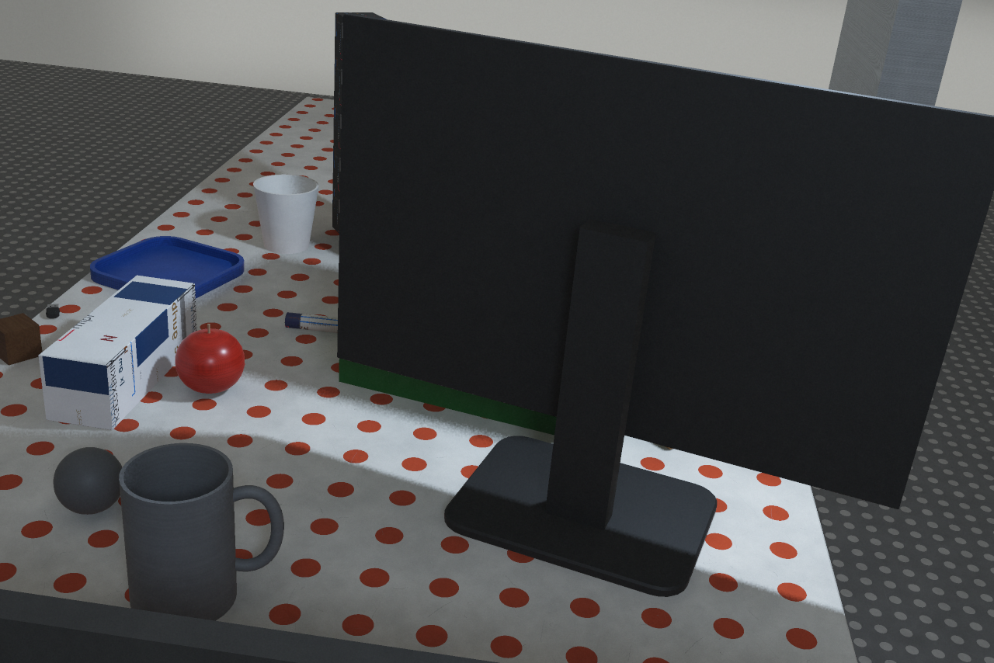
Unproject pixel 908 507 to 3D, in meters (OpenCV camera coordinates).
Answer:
(0.985, 0.421, 2.541)

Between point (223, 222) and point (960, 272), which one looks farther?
point (223, 222)

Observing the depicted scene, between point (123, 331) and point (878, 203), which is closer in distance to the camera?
point (878, 203)

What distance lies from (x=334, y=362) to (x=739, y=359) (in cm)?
50.8

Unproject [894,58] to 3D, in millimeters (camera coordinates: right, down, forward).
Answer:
(1212, -832, 3231)

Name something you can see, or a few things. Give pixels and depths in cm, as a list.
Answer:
- tray (168, 264): 138.7 cm
- box (116, 352): 101.6 cm

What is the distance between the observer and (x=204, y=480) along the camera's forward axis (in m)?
0.819

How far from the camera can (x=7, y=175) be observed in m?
4.123

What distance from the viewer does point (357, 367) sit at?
44.59 inches

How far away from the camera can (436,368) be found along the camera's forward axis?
37.83 inches

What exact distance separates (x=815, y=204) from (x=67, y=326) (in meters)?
0.850

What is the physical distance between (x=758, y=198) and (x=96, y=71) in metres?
5.629

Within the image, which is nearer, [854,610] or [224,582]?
[224,582]

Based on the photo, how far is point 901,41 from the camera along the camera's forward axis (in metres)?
3.208

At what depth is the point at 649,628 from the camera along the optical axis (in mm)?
833

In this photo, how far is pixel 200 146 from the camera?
4.668 metres

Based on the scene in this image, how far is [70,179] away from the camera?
414.1 centimetres

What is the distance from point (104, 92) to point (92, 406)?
4.783 meters
